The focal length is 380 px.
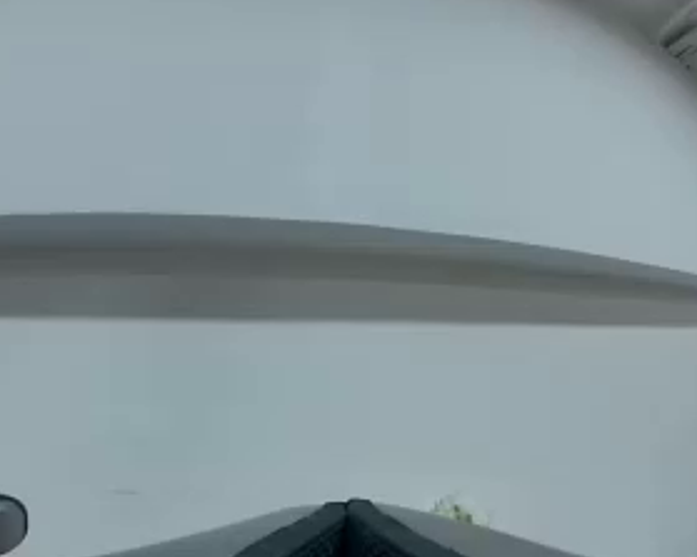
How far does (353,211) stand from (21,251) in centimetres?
69.6

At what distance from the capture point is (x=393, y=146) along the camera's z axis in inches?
31.37

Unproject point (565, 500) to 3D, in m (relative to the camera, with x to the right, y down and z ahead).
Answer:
(0.604, 0.594, 0.850)

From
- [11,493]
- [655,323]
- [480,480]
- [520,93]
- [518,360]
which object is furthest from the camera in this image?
[655,323]

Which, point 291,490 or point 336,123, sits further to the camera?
point 336,123

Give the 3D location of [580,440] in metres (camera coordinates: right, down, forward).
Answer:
(0.666, 0.447, 0.919)

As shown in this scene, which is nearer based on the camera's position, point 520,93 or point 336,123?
point 336,123

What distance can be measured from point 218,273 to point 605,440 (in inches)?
46.09

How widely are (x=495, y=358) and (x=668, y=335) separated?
897 millimetres

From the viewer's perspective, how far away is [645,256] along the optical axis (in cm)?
99.9

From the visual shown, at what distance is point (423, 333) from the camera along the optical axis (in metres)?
0.867

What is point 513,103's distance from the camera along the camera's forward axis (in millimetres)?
1004

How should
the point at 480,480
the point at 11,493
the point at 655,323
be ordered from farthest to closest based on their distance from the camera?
1. the point at 655,323
2. the point at 480,480
3. the point at 11,493

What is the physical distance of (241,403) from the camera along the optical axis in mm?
701

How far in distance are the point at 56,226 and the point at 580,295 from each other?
1.359 metres

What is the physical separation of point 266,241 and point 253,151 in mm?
177

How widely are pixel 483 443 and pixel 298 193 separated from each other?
2.314 feet

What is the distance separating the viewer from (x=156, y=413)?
0.645 meters

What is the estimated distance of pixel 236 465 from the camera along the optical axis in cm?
66.0

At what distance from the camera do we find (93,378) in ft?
2.054

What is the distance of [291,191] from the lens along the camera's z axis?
683mm

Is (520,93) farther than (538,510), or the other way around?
(520,93)

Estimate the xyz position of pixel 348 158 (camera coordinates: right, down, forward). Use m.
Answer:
(0.001, -0.241, 0.747)
